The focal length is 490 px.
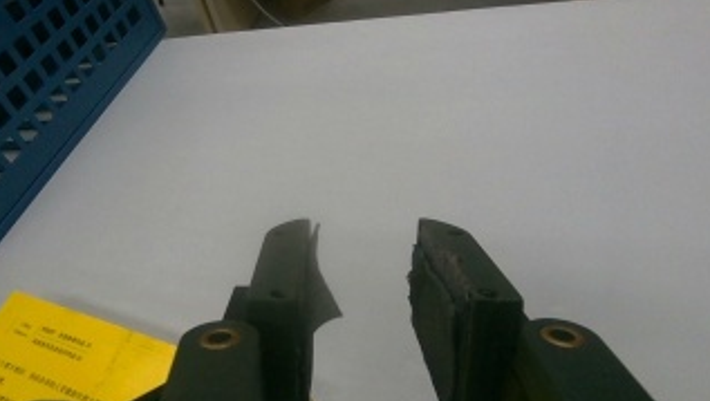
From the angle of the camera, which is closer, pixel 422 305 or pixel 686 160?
pixel 422 305

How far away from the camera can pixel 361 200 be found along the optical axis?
24.2 cm

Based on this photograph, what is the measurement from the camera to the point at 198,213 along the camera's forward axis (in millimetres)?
254

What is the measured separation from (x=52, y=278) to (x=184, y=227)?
73mm

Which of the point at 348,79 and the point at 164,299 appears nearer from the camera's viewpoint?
the point at 164,299

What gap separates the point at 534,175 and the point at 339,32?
0.199m

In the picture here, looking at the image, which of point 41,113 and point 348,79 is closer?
point 348,79

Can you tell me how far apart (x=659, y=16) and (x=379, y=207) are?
22.0 cm

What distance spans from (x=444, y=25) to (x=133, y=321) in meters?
0.275

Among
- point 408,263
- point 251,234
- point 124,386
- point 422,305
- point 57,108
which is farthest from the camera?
point 57,108

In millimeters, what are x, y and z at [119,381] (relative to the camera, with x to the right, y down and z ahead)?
(-86, 67, 169)

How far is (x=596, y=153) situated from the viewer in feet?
0.789

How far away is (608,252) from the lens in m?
0.201

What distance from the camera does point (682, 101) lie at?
256mm

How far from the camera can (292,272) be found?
8.2cm

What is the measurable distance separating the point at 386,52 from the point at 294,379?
11.54 inches

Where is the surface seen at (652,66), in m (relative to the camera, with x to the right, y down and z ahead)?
(0.162, -0.073, 0.281)

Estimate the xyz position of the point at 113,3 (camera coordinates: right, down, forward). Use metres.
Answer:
(-0.185, -0.151, 0.366)

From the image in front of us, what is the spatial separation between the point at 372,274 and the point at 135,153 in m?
0.185

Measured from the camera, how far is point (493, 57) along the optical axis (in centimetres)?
31.1

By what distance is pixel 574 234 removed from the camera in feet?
0.687

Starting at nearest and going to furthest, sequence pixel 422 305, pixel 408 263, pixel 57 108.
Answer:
pixel 422 305 < pixel 408 263 < pixel 57 108

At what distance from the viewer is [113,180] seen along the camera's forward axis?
0.287 m
